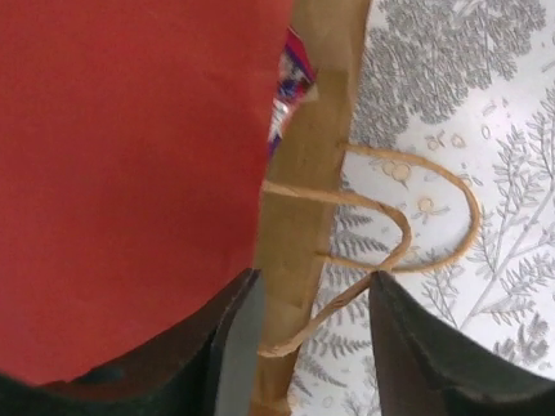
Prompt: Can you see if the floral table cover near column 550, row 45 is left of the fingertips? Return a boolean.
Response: false

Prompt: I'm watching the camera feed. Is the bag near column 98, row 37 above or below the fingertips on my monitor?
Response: above

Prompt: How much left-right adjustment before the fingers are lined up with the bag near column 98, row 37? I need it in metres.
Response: left 0.08 meters

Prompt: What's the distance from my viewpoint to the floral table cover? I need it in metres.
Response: approx. 0.26 meters

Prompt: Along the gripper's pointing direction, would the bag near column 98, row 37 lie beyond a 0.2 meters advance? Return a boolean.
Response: false

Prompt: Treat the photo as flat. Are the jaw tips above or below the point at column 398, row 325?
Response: above

